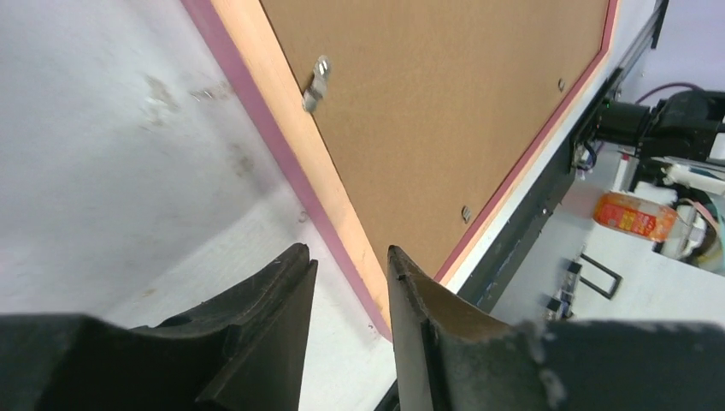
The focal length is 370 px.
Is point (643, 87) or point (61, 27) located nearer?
point (61, 27)

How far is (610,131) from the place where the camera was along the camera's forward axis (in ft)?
1.793

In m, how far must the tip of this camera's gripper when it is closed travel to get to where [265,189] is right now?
0.051

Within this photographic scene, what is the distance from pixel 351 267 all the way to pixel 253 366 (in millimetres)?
142

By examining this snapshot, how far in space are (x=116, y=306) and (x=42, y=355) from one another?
4.98 inches

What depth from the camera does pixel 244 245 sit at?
0.172 metres

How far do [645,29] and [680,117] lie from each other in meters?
0.256

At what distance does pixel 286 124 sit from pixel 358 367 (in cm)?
22.1

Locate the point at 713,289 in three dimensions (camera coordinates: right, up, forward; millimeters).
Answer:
(2046, -460, 2120)

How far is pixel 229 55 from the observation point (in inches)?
5.19

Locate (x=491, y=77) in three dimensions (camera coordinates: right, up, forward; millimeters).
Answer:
(97, 98, 272)

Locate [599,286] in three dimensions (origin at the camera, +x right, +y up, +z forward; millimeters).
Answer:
(1428, -454, 2186)

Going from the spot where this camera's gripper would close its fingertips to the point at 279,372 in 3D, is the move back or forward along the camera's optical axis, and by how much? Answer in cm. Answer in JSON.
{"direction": "back", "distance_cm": 5.4}

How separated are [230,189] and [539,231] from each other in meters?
0.527

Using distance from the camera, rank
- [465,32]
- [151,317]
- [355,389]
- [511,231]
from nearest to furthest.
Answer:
[151,317]
[465,32]
[355,389]
[511,231]

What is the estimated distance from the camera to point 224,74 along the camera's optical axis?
0.138 meters

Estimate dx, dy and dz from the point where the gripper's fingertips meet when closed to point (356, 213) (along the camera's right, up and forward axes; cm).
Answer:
(0.3, 1.5, 4.8)

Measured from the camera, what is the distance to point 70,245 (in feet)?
0.394

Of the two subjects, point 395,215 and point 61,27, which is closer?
point 61,27

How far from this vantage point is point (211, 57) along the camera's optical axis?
13.2 centimetres

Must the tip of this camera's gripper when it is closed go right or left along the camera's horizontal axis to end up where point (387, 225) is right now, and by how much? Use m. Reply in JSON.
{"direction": "right", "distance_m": 0.022}

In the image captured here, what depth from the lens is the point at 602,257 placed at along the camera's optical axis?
2280mm

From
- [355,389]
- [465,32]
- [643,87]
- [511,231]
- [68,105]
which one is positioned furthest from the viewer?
[643,87]

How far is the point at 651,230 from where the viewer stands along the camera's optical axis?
0.835m

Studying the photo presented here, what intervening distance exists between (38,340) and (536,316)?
92.8cm

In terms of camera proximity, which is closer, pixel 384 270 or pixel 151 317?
pixel 151 317

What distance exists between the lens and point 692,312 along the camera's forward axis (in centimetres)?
208.2
